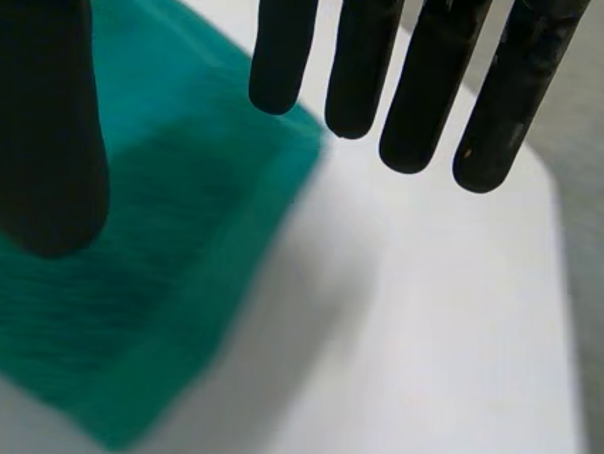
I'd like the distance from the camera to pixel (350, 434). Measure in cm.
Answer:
19.4 cm
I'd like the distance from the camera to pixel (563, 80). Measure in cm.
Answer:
58.5 cm
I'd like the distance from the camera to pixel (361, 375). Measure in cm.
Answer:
21.4 cm
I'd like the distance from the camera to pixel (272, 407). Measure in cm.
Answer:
17.8 cm
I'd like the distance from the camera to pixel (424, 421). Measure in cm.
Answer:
22.4 cm
